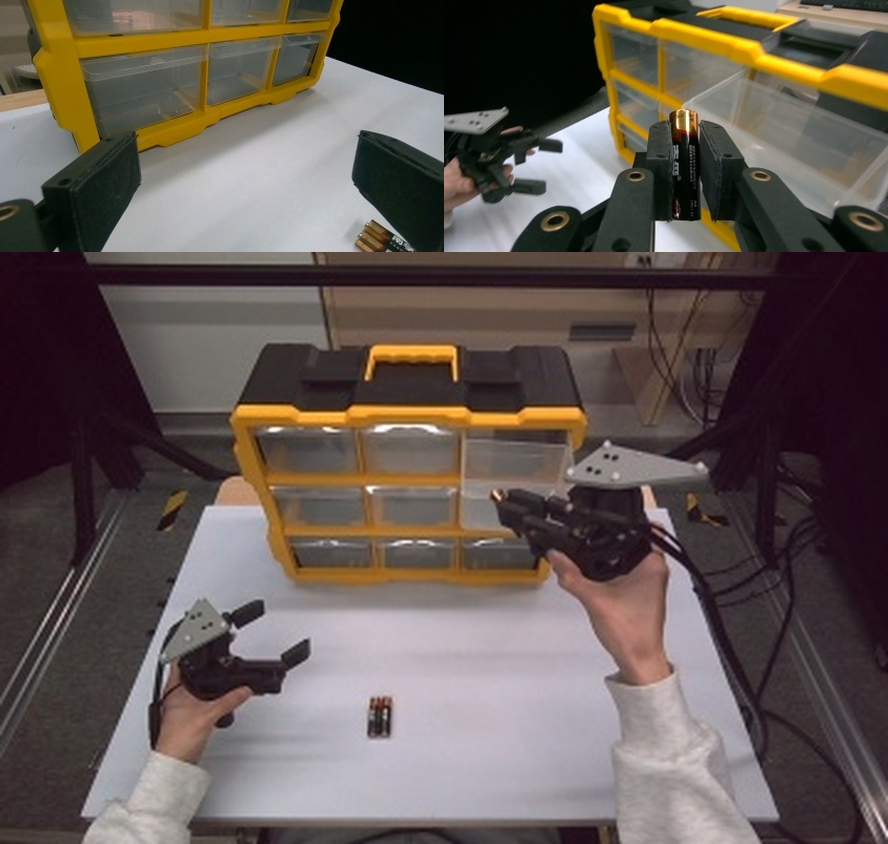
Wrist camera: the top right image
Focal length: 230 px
ok so point (x=798, y=27) and the battery seen at (x=686, y=162), which one is further away from the camera in this shot
Use a full sentence.
Comparing the battery seen at (x=686, y=162) and point (x=798, y=27), the more distant object is point (x=798, y=27).
Work out whether point (x=823, y=84) or point (x=619, y=237) is the more distant one. Use a full sentence.
Of point (x=823, y=84) and point (x=619, y=237), the one with the larger depth is point (x=823, y=84).
Give me the range from the camera to point (x=791, y=64). Use a full sentence.
The z-distance from the camera to point (x=791, y=64) is 18.7 cm.
What's the camera depth reading for point (x=810, y=147)? Use a full sentence.
The distance between the lens and point (x=810, y=147) is 18.5 cm.
